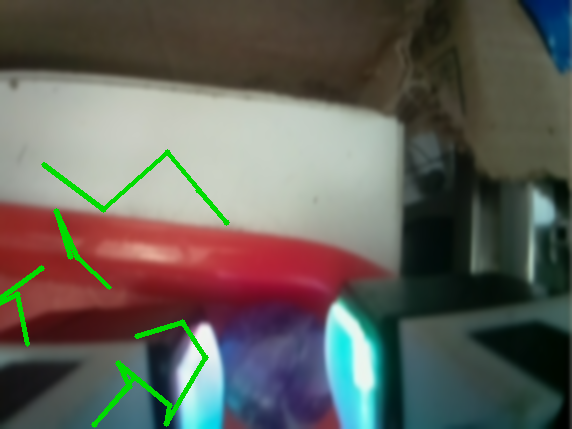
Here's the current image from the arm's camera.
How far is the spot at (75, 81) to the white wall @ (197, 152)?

4.6 centimetres

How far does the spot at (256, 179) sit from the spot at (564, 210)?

8.6 centimetres

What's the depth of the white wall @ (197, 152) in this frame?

8.7 centimetres

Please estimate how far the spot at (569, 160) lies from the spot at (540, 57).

3.4 centimetres

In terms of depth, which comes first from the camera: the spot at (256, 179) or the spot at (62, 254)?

the spot at (62, 254)

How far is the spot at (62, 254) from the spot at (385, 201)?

8.7 centimetres

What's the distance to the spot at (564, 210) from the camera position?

7.1 centimetres

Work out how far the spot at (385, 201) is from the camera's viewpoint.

8.9 centimetres

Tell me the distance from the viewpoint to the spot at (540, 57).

7.9 centimetres

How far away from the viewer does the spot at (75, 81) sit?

8.7 centimetres

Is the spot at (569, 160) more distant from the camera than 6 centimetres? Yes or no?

yes

